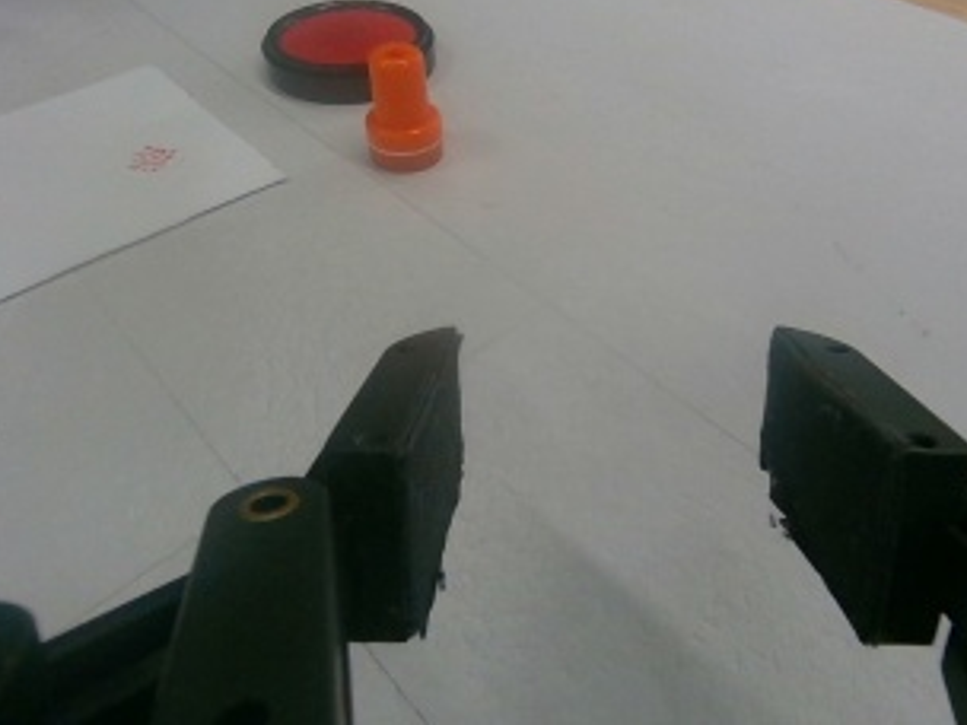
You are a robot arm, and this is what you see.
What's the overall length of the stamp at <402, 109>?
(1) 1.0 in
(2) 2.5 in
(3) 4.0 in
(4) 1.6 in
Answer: 4
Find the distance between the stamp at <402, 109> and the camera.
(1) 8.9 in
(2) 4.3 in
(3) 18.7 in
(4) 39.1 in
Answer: 1
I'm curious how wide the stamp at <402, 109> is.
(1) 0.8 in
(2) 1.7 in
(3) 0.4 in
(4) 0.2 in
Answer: 1
